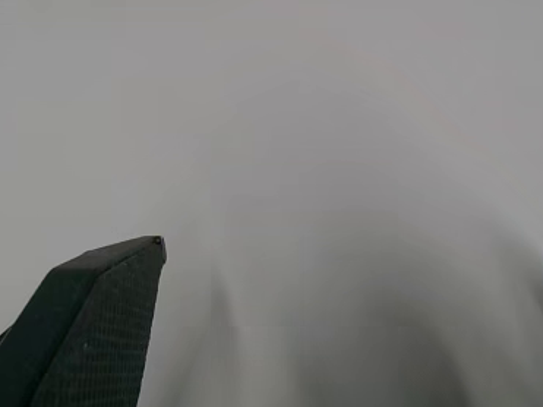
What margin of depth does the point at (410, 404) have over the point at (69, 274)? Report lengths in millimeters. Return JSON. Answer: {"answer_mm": 34}
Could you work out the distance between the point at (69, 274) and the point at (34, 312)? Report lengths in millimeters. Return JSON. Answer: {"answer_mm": 8}
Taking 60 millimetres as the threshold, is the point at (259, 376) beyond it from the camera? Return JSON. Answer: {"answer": true}
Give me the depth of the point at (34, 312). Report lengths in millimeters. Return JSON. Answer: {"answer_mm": 70}
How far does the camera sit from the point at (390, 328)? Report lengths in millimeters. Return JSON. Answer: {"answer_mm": 123}
